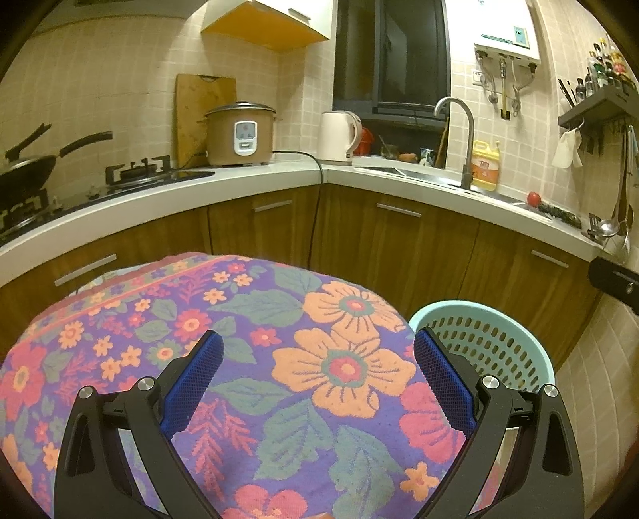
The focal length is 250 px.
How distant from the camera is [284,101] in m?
1.139

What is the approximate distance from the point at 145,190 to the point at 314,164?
637 millimetres

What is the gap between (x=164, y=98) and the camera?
0.685m

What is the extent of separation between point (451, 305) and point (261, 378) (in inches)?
13.78

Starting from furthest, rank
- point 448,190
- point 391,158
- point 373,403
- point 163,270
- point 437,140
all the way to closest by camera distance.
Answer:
point 391,158 → point 437,140 → point 448,190 → point 163,270 → point 373,403

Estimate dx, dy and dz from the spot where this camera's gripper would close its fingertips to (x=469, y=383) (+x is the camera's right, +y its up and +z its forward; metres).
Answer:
(0.053, -0.007, -0.064)

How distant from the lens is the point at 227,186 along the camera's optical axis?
507 mm

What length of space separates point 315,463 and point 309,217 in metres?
0.745

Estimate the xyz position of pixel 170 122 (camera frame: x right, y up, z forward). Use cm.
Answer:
(-62.5, 59.4, 76.1)

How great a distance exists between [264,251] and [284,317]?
1.504 feet

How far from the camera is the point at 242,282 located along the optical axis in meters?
0.321

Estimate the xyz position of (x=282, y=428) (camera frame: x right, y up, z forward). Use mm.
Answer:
(-27, -121, 152)

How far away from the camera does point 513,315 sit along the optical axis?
1.889 feet

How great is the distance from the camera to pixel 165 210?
0.403 metres

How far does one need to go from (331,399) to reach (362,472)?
69 millimetres

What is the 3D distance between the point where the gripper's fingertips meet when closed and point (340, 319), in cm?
13.9

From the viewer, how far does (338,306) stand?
11.21 inches

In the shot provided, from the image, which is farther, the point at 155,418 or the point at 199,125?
the point at 199,125

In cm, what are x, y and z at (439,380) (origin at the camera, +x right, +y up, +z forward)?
(4.8, -4.6, 8.2)

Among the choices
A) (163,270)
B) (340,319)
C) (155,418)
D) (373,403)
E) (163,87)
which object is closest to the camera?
(155,418)

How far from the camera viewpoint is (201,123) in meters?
0.841

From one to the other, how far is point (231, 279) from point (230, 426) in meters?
0.213

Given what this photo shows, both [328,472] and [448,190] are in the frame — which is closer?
[328,472]

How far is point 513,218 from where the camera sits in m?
0.495

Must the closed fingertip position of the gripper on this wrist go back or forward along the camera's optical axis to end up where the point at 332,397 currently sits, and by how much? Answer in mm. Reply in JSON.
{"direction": "forward", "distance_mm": 48}

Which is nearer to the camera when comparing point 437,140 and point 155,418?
point 155,418

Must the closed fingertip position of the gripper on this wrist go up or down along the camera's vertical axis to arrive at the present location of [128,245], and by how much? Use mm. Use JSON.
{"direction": "up", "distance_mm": 71}
